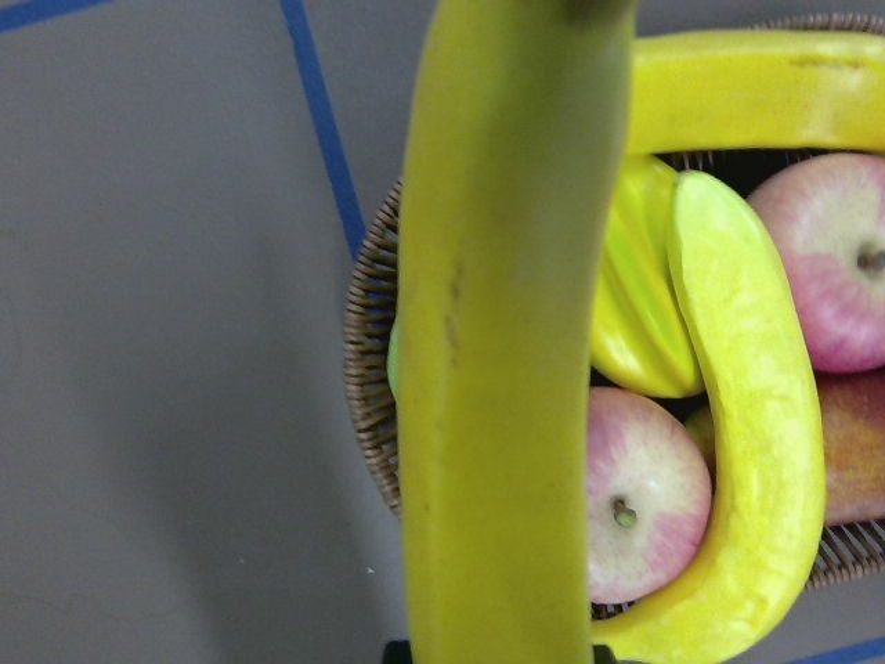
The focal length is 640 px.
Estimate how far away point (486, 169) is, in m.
0.126
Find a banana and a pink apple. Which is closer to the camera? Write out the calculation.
Banana: at (517, 130), depth ~ 12.5 cm
Pink apple: at (650, 491), depth ~ 23.4 cm
Compare the depths: 12.5 < 23.4
Closer: banana
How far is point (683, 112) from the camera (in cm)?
23.2
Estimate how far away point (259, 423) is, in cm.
32.6
